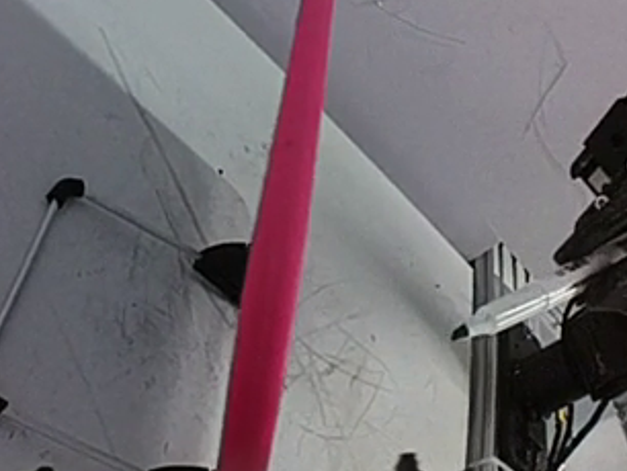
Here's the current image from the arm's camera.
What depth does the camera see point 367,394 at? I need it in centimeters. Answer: 51.0 cm.
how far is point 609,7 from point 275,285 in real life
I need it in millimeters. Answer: 654 mm.
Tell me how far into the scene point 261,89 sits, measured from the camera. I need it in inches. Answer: 24.8 in.
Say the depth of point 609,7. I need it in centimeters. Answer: 61.9 cm.
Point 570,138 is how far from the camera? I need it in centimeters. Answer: 70.4 cm.
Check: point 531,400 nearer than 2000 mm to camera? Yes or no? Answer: Yes.
